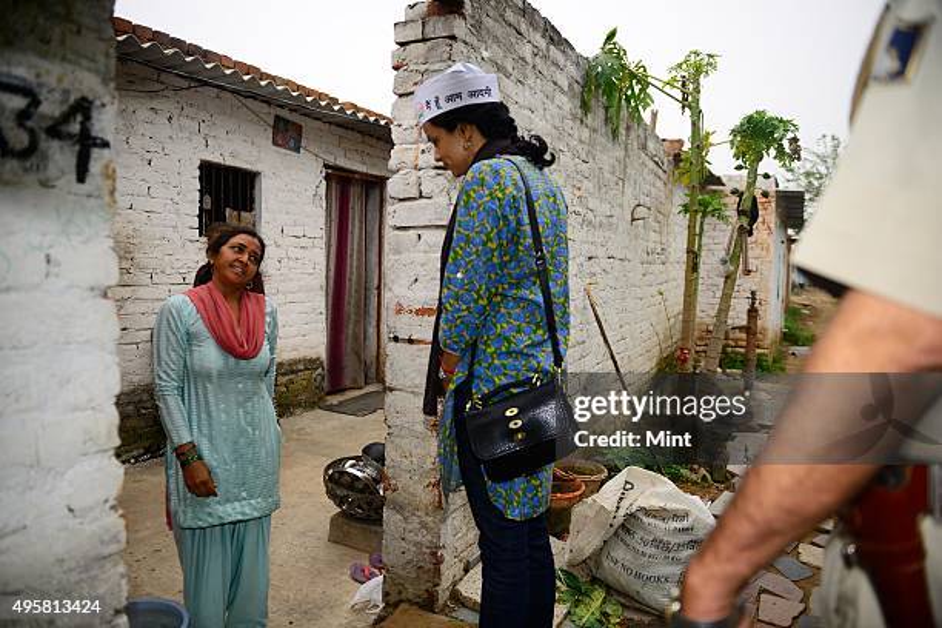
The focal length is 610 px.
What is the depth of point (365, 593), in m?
3.082
